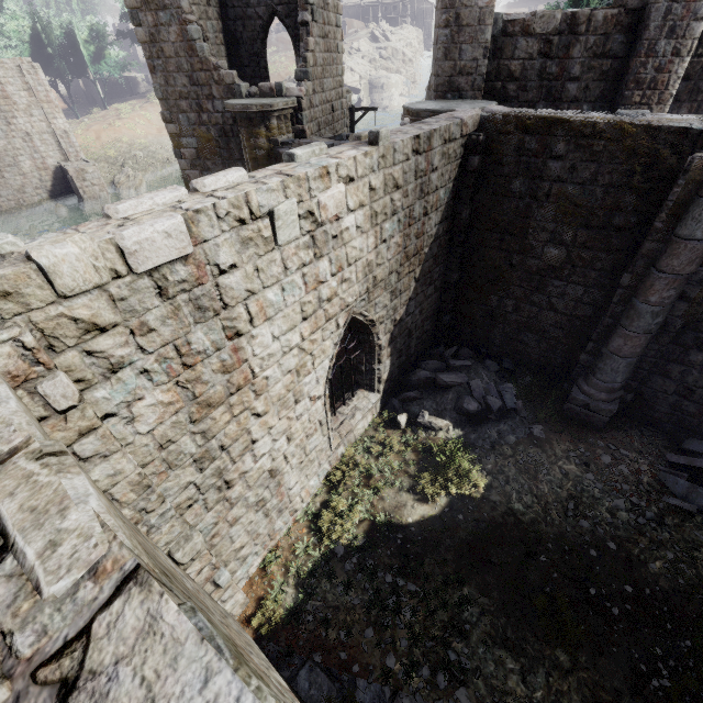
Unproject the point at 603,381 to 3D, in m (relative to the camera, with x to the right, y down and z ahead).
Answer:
(5.98, 0.72, 8.34)

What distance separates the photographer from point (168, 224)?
10.6 ft

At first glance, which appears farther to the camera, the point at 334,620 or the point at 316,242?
the point at 334,620

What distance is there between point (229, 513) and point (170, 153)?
145 feet

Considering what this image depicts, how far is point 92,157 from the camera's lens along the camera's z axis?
3500 cm

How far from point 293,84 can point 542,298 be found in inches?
2452

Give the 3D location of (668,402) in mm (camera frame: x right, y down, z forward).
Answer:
(7501, 1209, 8320)

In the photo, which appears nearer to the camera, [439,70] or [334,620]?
[334,620]

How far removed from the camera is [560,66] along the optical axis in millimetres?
9492

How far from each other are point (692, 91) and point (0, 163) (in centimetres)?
4250

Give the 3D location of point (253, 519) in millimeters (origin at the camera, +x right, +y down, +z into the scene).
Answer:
(-1788, 3047, 6395)

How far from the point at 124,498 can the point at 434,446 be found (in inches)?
273

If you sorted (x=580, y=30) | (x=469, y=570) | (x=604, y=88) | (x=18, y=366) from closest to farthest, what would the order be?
(x=18, y=366)
(x=469, y=570)
(x=580, y=30)
(x=604, y=88)

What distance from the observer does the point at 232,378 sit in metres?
4.62

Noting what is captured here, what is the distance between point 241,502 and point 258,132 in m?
12.2

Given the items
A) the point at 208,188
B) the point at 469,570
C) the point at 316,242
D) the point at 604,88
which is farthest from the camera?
the point at 604,88

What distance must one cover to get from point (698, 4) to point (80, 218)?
3788 centimetres

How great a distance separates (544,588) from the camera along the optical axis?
21.7 feet

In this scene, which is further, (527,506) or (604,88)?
(604,88)

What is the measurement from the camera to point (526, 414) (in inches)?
369

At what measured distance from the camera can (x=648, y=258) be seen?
689 centimetres

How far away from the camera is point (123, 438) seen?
145 inches

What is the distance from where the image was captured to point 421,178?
21.8 ft
